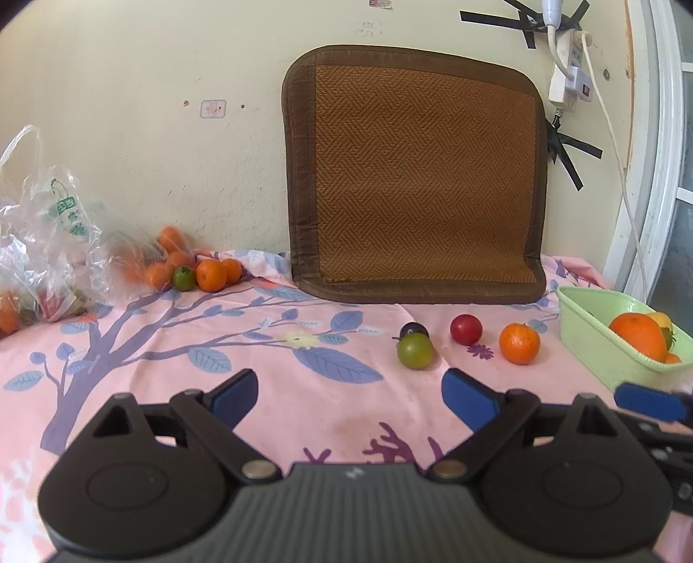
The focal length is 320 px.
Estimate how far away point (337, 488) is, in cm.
5.2
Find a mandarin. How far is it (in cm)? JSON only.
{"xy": [519, 343], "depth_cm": 24.8}
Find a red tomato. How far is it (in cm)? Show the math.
Pixel: (466, 329)
Opposite edges: (466, 314), (466, 346)
Apparent size = 346 - 314 = 32 px
Real size ~ 2.9 cm
Distance from the camera = focal length * real size / apparent size = 320 * 2.9 / 32 = 29.0 cm
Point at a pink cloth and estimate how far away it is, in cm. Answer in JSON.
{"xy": [269, 403], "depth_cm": 19.1}
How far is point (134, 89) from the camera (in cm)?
27.9
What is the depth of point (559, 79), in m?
0.324
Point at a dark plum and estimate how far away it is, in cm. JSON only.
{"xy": [414, 329], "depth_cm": 25.7}
